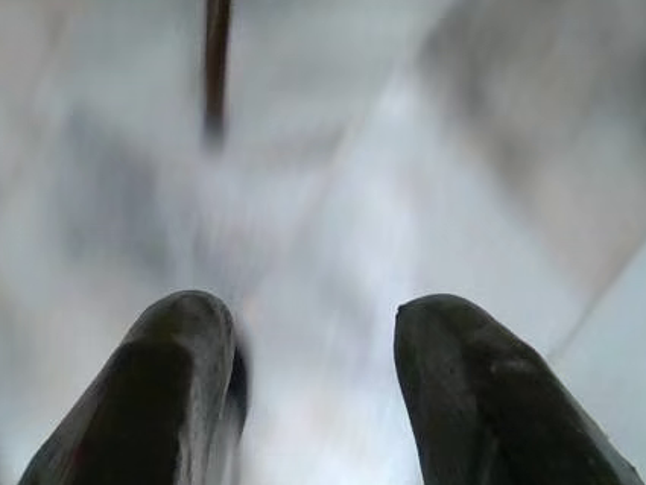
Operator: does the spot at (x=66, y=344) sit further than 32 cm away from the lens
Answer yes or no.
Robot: Yes
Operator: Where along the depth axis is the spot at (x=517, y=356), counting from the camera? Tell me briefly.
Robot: It's roughly 8.0 cm from the lens.
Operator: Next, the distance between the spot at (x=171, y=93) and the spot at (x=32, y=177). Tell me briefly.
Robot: It's about 16.8 cm.
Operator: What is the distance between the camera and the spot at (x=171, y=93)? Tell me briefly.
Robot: Somewhere near 63.1 cm.
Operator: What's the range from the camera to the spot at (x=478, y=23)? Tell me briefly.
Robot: Estimated at 67.7 cm.
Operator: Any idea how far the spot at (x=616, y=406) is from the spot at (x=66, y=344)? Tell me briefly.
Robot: They're about 58.5 cm apart.
